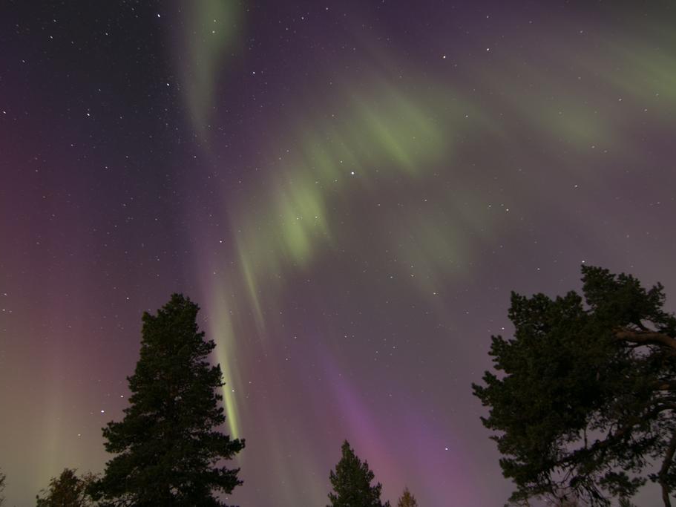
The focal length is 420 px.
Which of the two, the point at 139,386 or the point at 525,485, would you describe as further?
the point at 139,386

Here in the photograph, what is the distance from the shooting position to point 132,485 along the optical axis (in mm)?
17888

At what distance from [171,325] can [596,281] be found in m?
22.8

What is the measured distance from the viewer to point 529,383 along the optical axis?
16.8m

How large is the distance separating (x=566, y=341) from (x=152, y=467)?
18001 mm

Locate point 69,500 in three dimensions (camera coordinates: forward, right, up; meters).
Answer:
(30.43, -19.35, -17.80)

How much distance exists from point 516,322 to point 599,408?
4.62m

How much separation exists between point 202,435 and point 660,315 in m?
23.2

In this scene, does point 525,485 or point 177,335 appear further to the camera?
point 177,335

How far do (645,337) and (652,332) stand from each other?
0.63 m

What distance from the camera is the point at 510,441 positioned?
16.7 meters

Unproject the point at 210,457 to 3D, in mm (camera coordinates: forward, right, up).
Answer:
(20263, -6126, -9787)

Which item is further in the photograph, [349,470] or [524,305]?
[349,470]

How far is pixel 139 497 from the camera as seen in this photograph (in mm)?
18154

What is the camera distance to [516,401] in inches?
679

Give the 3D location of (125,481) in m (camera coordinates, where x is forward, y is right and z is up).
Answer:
(18.53, -9.34, -9.99)

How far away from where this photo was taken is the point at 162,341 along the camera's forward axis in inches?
895

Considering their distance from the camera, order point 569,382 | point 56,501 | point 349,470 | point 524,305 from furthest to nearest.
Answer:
point 349,470
point 56,501
point 524,305
point 569,382

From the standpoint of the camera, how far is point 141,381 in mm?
21000

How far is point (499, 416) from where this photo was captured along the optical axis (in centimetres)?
1734

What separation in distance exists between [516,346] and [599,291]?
713cm

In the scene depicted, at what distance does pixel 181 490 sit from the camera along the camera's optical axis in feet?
61.2

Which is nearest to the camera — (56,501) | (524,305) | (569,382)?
(569,382)
